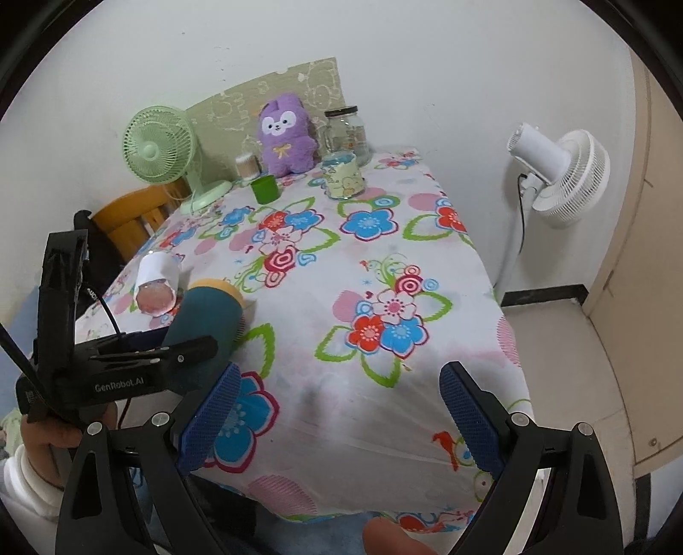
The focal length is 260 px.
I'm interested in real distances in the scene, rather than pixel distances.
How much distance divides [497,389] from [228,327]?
0.229m

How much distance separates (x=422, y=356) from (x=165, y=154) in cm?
65.2

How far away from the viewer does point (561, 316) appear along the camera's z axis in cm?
90.8

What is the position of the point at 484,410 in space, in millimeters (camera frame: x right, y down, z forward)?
(50, 41, 74)

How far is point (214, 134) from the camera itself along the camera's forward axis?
1.984ft

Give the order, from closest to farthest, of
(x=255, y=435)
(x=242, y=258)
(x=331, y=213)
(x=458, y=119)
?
(x=255, y=435), (x=242, y=258), (x=331, y=213), (x=458, y=119)

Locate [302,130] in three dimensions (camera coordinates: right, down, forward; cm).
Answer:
(-9.1, -38.6, 54.0)

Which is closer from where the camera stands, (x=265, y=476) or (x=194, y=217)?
(x=265, y=476)

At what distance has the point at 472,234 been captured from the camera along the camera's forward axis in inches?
30.15

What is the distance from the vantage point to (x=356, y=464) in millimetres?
146

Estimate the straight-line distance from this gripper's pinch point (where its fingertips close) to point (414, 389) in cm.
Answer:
7.9

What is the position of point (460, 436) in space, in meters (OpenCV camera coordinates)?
(0.081, 0.097, 0.142)

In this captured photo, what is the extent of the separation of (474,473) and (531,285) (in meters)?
1.087

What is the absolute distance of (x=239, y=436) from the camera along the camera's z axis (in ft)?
0.565

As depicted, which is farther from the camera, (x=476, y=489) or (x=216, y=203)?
(x=216, y=203)

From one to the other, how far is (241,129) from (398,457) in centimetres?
79.0

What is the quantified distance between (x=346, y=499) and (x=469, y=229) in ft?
2.690

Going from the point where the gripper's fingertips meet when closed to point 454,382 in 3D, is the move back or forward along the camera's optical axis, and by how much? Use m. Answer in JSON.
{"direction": "back", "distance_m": 0.031}

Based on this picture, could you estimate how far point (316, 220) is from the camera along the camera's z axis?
0.387 meters

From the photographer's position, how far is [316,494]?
134 mm

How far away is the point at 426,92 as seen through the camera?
497 millimetres

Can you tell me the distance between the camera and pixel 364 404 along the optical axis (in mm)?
177

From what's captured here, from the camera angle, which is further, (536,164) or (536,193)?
(536,193)

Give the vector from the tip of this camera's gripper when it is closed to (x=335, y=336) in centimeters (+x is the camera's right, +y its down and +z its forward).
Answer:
(-0.5, 0.2, 9.7)

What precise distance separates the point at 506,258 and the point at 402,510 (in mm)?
905

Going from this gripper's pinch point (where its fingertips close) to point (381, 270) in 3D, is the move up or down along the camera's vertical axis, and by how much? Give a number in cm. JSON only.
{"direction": "up", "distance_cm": 5.9}

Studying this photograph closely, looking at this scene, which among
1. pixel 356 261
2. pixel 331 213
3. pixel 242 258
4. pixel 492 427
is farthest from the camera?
pixel 331 213
